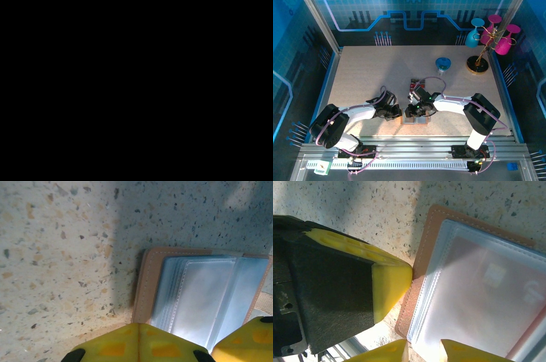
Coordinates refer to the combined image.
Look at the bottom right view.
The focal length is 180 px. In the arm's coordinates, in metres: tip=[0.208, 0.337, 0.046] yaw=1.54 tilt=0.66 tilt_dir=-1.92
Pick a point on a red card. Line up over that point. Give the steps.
Red card: pixel (494, 293)
Where the gripper would land: (447, 328)
Error right in the image ≈ 0.026 m
Error up in the image ≈ 0.028 m
Image right, in the arm's axes = (cos(yaw), sin(yaw)) = (cos(1.54), sin(1.54)) = (0.031, 1.000)
Image up, in the arm's axes = (-sin(yaw), cos(yaw)) = (-1.000, 0.031)
Move = error right * image right + error up * image up = 0.026 * (0.031, 1.000) + 0.028 * (-1.000, 0.031) = (-0.027, 0.027) m
Goal = tip + move = (0.208, 0.337) + (-0.027, 0.027) = (0.181, 0.364) m
Distance to move = sqrt((-0.027)^2 + 0.027^2) = 0.038 m
Lined up to begin with (within 0.02 m)? 0.038 >= 0.02, so no
